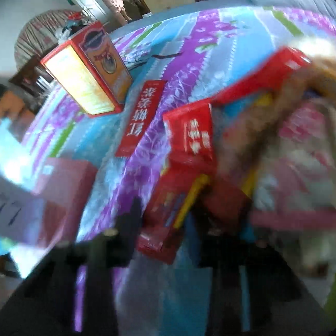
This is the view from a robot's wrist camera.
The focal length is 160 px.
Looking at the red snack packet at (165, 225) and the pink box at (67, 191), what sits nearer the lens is the red snack packet.
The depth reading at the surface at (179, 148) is 12.3 cm.
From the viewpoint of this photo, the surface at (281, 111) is 6.6 cm away.
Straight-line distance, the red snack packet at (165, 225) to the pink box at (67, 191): 12.6 cm.
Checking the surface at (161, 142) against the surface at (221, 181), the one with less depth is the surface at (221, 181).
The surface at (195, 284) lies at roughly 8.7 cm from the camera.
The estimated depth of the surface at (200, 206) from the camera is 10.0 cm.
